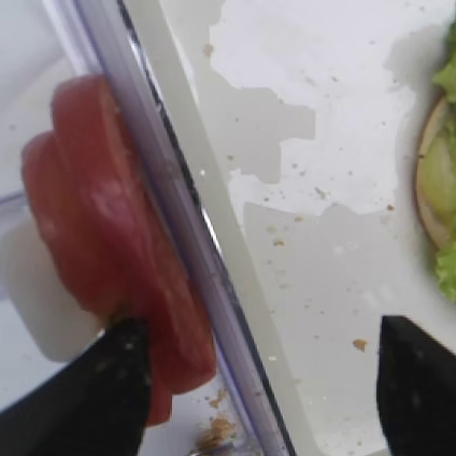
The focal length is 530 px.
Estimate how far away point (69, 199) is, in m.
0.123
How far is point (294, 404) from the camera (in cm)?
22.8
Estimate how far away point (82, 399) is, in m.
0.082
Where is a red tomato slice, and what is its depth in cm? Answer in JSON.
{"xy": [96, 151], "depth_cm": 12.2}
